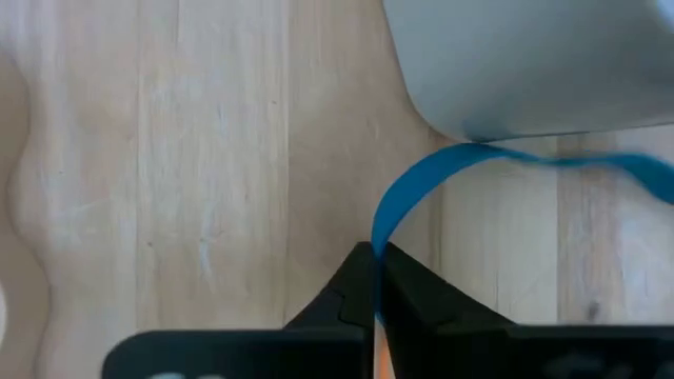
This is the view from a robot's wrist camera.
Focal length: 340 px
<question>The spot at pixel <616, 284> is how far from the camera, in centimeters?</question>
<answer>about 11.7 centimeters</answer>
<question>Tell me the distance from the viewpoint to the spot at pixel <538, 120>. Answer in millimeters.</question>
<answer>about 77 millimeters</answer>
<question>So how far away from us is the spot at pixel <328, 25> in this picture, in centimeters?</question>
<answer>about 10.7 centimeters</answer>
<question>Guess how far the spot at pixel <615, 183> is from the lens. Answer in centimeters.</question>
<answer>about 11.7 centimeters</answer>
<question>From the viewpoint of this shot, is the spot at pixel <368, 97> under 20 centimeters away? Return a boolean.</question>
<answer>true</answer>
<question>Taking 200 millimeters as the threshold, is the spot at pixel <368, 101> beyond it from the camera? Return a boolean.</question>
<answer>false</answer>
